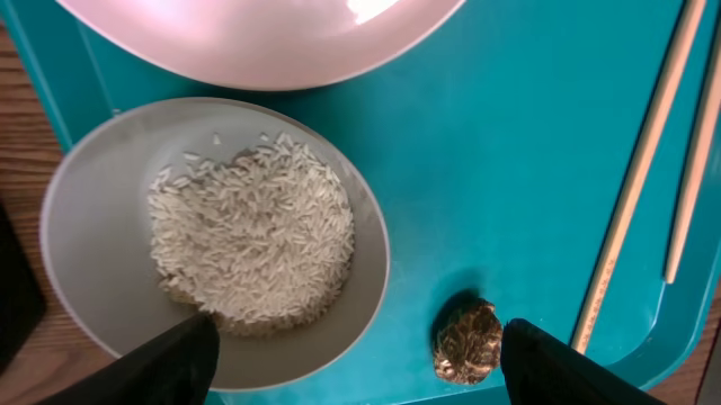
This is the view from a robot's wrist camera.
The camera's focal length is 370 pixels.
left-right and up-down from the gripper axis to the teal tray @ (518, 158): 7.7 cm to the right / 1.4 cm up.
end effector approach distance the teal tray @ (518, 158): 9.9 cm.
